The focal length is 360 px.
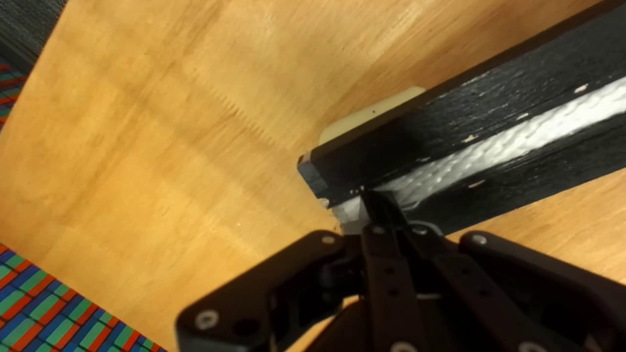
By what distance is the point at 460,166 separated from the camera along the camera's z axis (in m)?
0.16

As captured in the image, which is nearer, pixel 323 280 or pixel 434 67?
pixel 323 280

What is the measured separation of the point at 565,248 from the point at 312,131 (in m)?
0.18

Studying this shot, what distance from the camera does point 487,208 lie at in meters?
0.17

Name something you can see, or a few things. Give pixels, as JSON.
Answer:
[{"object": "white rope", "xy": [513, 143]}]

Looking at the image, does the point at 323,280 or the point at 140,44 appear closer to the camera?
the point at 323,280

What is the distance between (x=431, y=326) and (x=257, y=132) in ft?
0.53

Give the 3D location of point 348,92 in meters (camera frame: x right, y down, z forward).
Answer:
(0.020, -0.049, 0.204)

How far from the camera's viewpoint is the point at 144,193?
9.78 inches

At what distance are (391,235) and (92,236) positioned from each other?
0.24 metres

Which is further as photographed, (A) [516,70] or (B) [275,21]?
(B) [275,21]

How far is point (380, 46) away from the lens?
19.2 cm

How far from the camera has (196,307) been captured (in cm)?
8.9

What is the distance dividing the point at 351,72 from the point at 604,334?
156mm

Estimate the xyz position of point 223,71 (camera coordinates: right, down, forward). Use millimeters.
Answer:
(-52, -61, 206)

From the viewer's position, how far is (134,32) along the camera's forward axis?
0.20 m

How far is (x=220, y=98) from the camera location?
213 millimetres

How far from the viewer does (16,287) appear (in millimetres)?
558
